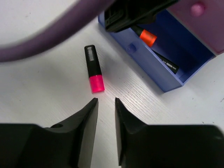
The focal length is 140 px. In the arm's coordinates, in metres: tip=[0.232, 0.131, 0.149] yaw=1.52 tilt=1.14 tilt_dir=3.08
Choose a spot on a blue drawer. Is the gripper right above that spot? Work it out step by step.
Blue drawer: at (150, 66)
Spot straight below the gripper: (107, 111)
Gap right in the picture ≈ 0.083 m
Gap up in the picture ≈ 0.081 m
Picture right, in the arm's axes = (cos(yaw), sin(yaw)) = (cos(1.52), sin(1.52)) = (0.051, 0.999)
Picture up, in the arm's axes = (-sin(yaw), cos(yaw)) = (-0.999, 0.051)
Move = gap right · picture right + gap up · picture up = 0.083 · (0.051, 0.999) + 0.081 · (-0.999, 0.051) = (-0.077, 0.087) m
New position = tip + move = (0.232, 0.131) + (-0.077, 0.087) = (0.155, 0.218) m
Length of the move = √((-0.077)² + 0.087²) = 0.116 m
Lined up (within 0.02 m)? 0.116 ≥ 0.02, so no
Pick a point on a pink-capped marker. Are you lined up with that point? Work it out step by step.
Pink-capped marker: at (94, 73)
Spot straight below the gripper: (107, 111)
Gap right in the picture ≈ -0.028 m
Gap up in the picture ≈ 0.074 m
Picture right, in the arm's axes = (cos(yaw), sin(yaw)) = (cos(1.52), sin(1.52)) = (0.051, 0.999)
Picture up, in the arm's axes = (-sin(yaw), cos(yaw)) = (-0.999, 0.051)
Move = gap right · picture right + gap up · picture up = -0.028 · (0.051, 0.999) + 0.074 · (-0.999, 0.051) = (-0.075, -0.024) m
New position = tip + move = (0.232, 0.131) + (-0.075, -0.024) = (0.157, 0.107) m
Length of the move = √((-0.075)² + (-0.024)²) = 0.079 m
Lined up (within 0.02 m)? 0.079 ≥ 0.02, so no
